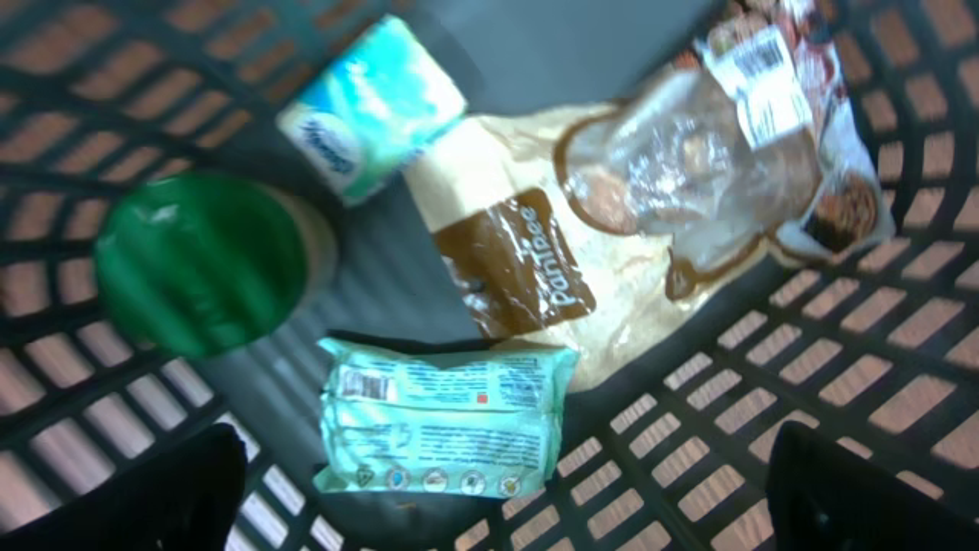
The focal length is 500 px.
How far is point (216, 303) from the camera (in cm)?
17.4
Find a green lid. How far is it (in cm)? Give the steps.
Position in the image: (199, 247)
Edge pixels: (171, 178), (227, 348)
Size in pixels = sqrt((227 - 171)**2 + (348 - 178)**2) = 179 px
Real size ~ 6.2 cm
Distance from the camera = focal length * real size / size in pixels = 500 * 6.2 / 179 = 17.3 cm
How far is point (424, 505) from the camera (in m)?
0.273
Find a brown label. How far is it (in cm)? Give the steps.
Position in the image: (511, 265)
Edge pixels: (486, 210), (541, 328)
Size in pixels = sqrt((541 - 486)**2 + (328 - 210)**2) = 130 px
Real size ~ 6.7 cm
Distance from the camera = focal length * real size / size in pixels = 500 * 6.7 / 130 = 25.8 cm
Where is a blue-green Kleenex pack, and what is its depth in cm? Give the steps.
Position in the image: (439, 423)
Edge pixels: (324, 415), (561, 423)
Size in pixels = sqrt((561 - 324)**2 + (423 - 415)**2) = 237 px
Real size ~ 12.1 cm
Distance from the camera = focal length * real size / size in pixels = 500 * 12.1 / 237 = 25.5 cm
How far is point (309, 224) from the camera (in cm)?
21.7
